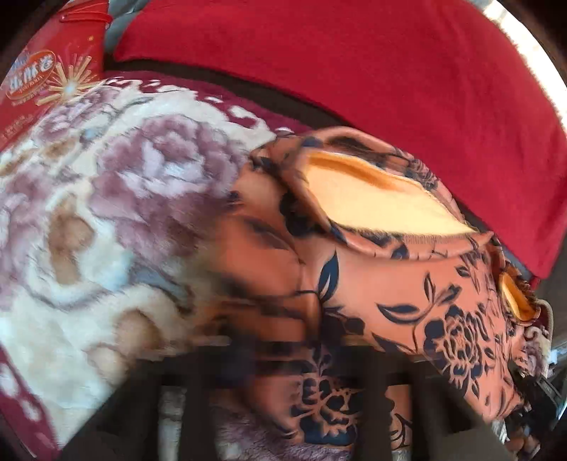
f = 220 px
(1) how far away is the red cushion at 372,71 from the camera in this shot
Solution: About 0.218 metres.
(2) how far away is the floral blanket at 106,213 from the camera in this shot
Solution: About 0.107 metres.
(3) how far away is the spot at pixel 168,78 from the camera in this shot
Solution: About 0.216 metres.
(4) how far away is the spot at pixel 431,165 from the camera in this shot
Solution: About 0.257 metres.
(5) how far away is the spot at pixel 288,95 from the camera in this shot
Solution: About 0.252 metres.
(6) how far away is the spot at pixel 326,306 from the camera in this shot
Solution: About 0.112 metres.
